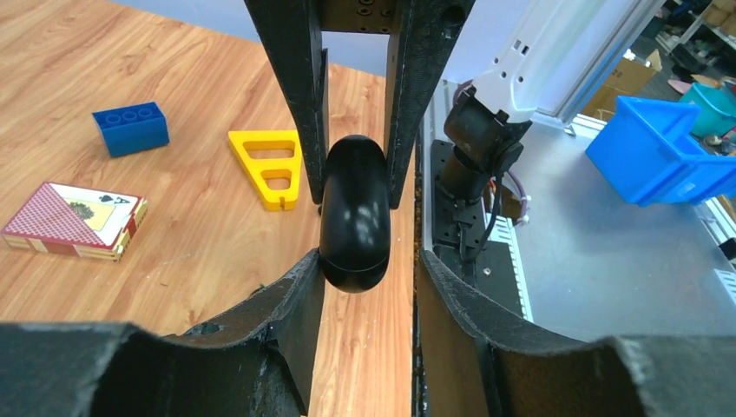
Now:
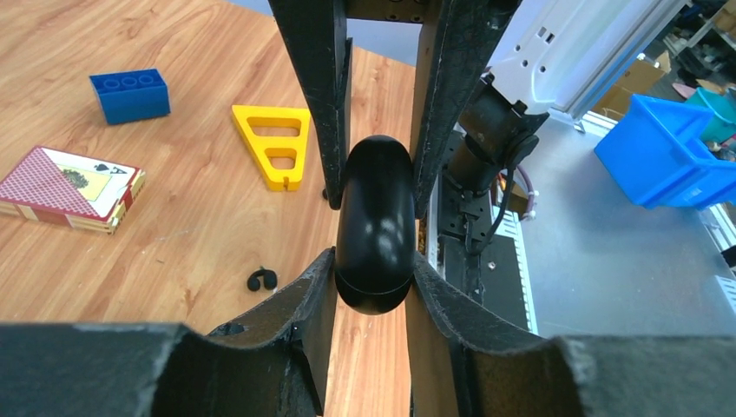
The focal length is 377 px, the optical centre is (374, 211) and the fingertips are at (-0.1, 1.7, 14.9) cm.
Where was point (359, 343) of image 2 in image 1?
[359, 354]
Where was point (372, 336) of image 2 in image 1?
[372, 347]
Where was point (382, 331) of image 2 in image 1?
[381, 341]
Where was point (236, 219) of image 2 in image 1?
[236, 240]
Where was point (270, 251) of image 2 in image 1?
[269, 269]
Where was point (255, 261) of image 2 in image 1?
[255, 279]
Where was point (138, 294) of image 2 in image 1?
[144, 318]
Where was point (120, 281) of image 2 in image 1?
[126, 305]
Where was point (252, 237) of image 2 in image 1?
[251, 257]
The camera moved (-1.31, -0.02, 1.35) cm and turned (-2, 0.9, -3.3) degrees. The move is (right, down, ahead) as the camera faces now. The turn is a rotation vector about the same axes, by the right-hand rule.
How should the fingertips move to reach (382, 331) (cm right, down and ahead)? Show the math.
Match in image 1: (381, 341)
Lens distortion: small
Corrected for the turn = (381, 341) rotated by (2, -0.9, 3.3) degrees = (368, 326)
Disparity in x = 368 - 382 = -14 px
Pixels from centre = 368 - 374 = -6 px
Depth = (focal length · move right - pixels from centre · move ahead) / disparity = (377 · (-1.31) - (-6) · 1.35) / (-14) = (-493.87 - (-8.1)) / (-14) = -485.77 / (-14) = 34.7 cm
Right of the camera = (x - centre x) · depth / focal length = (382 - 374) · 34.7 / 377 = 0.7 cm
Down from the camera = (y - centre y) · depth / focal length = (331 - 211) · 34.7 / 377 = 11.0 cm
Offset = (right, down, depth) - fingertips = (0.7, 11.0, 34.7) - (-0.1, 1.7, 14.9) = (0.8, 9.3, 19.8) cm
Between the fingers? no
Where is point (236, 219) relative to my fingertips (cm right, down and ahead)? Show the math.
Match in image 1: (236, 240)
Lens distortion: small
Corrected for the turn = (236, 240) rotated by (2, -0.9, 3.3) degrees = (228, 219)
Disparity in x = 228 - 236 = -8 px, too small to triangulate
Estimated depth ≈ 37.9 cm
Right of the camera = (x - centre x) · depth / focal length = (236 - 374) · 37.9 / 377 = -13.9 cm
Down from the camera = (y - centre y) · depth / focal length = (219 - 211) · 37.9 / 377 = 0.8 cm
Offset = (right, down, depth) - fingertips = (-13.9, 0.8, 37.9) - (-0.1, 1.7, 14.9) = (-13.8, -0.9, 23.0) cm
Between the fingers? no
